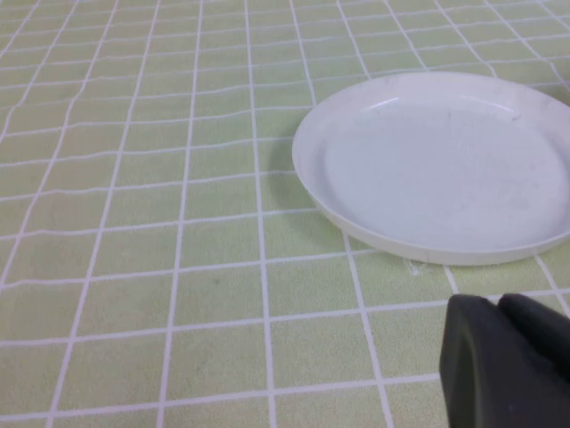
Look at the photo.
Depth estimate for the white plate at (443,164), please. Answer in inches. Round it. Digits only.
14
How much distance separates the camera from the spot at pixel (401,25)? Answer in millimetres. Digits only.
509
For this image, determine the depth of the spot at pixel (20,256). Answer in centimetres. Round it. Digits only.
32
